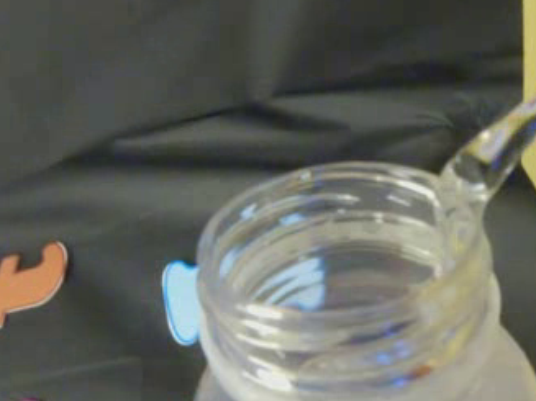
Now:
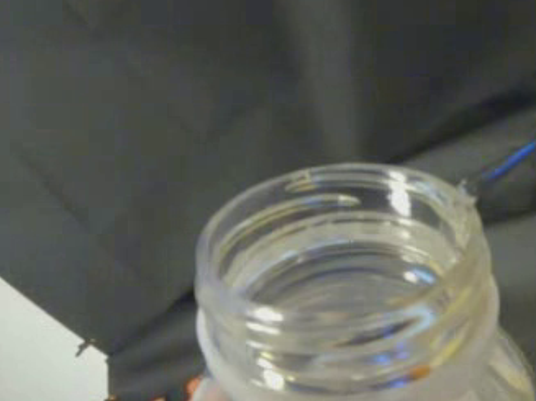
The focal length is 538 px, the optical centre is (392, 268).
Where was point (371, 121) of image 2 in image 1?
[300, 47]
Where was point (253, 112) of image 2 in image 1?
[195, 9]
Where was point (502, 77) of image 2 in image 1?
[445, 47]
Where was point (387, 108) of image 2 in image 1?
[320, 40]
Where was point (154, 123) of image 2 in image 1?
out of view
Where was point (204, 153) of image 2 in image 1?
[133, 34]
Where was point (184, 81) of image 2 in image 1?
out of view
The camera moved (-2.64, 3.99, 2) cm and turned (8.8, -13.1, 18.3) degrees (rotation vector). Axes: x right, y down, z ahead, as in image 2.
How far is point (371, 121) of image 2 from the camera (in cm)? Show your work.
Same point in image 1: (300, 47)
Lens distortion: too large to triangulate
Estimated depth ~ 102.8 cm
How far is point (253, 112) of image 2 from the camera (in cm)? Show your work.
Same point in image 1: (195, 9)
Lens distortion: too large to triangulate
Estimated depth ~ 97.3 cm
